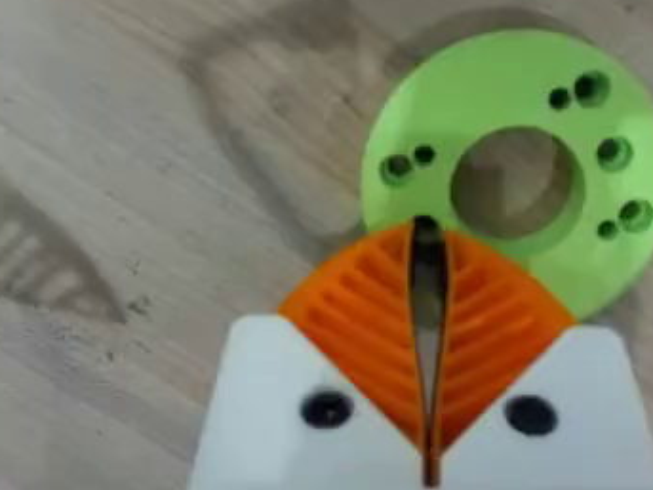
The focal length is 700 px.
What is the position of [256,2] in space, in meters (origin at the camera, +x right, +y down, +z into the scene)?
(-0.020, -0.071, 0.206)

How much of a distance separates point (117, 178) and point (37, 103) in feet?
0.105

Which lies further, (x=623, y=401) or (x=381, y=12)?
(x=381, y=12)

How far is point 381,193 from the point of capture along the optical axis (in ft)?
0.624

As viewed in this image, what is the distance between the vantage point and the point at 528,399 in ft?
0.444

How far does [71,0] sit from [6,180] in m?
0.060

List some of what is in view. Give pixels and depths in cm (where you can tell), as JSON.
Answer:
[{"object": "screw", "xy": [425, 267]}, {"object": "lime-green disc", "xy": [518, 182], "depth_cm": 20.4}]

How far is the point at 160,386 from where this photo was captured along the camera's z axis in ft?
0.790

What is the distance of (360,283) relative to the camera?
0.559ft

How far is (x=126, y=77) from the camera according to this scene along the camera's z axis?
217 mm

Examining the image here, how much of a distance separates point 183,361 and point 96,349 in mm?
29

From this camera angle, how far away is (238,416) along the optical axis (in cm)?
13.9

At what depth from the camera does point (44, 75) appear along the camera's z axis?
0.220 m

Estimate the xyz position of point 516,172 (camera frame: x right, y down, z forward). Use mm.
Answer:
(57, -22, 203)

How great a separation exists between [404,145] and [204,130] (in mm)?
66

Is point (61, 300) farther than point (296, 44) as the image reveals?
Yes

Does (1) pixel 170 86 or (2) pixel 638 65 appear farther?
(1) pixel 170 86

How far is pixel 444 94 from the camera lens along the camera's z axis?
19.2 centimetres
